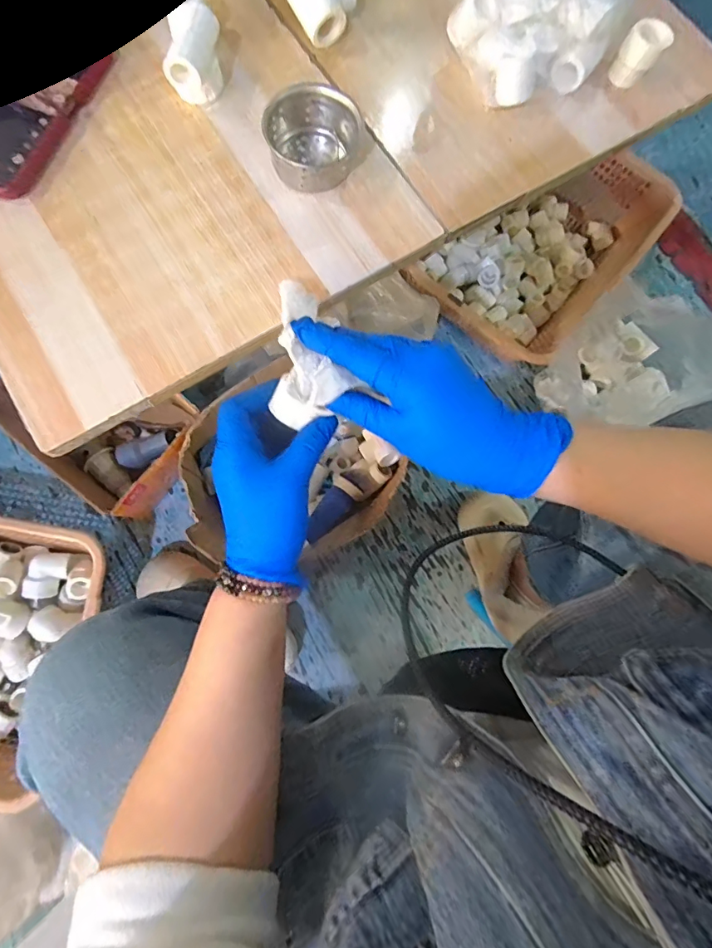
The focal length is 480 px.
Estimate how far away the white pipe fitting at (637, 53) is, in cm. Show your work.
Edges: (665, 22), (610, 83)
True size ≈ 7.1 cm
Apparent size = √((665 − 610)² + (83 − 22)²) = 82 px
Depth = focal length × true size ÷ apparent size = 480 × 7.1 ÷ 82 = 41.6 cm
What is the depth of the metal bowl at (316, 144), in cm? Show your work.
Edges: (316, 83), (316, 193)
True size ≈ 8.8 cm
Apparent size = 193 − 83 = 110 px
Depth = focal length × true size ÷ apparent size = 480 × 8.8 ÷ 110 = 38.4 cm
